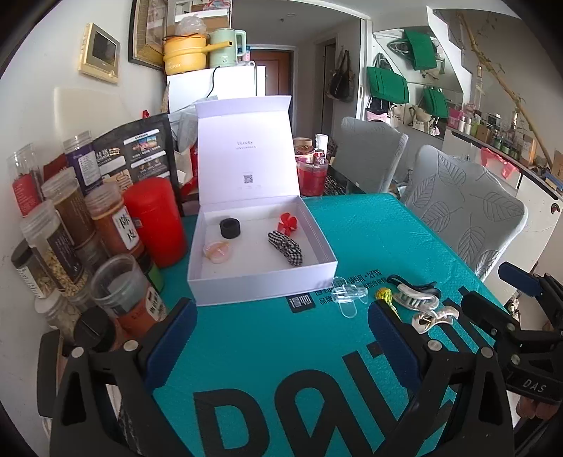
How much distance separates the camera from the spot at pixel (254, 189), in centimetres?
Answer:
That's 45.6 cm.
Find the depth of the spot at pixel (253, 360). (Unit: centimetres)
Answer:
I'd estimate 24.3 cm.
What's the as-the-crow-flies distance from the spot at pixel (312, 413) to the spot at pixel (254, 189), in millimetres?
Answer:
Approximately 419 mm.
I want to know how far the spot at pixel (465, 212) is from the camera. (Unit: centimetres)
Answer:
Looks like 46.2 cm.
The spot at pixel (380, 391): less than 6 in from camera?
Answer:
No.
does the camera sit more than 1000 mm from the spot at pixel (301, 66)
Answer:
Yes.
